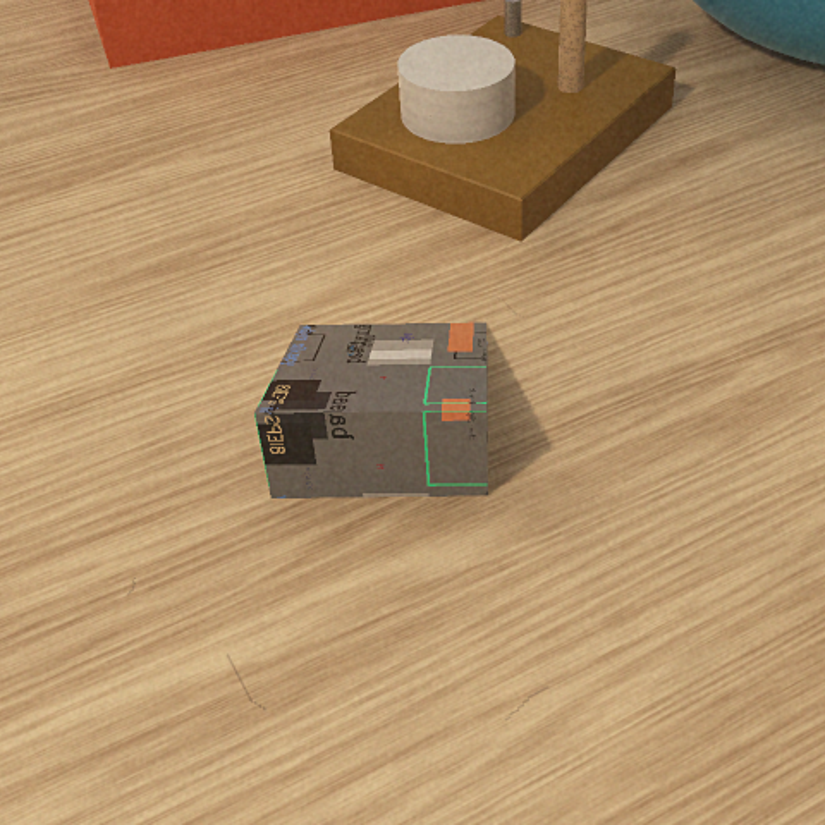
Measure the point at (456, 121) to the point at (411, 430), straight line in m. 0.110
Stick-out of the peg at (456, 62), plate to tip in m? 0.015
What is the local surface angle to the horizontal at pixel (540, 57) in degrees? 0
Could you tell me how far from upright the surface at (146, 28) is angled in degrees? 0
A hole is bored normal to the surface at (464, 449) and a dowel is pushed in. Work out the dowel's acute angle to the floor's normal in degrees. 90
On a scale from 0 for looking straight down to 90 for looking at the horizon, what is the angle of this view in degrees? 47
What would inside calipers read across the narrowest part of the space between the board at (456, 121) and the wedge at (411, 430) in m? 0.032
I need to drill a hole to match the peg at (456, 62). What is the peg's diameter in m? 0.030
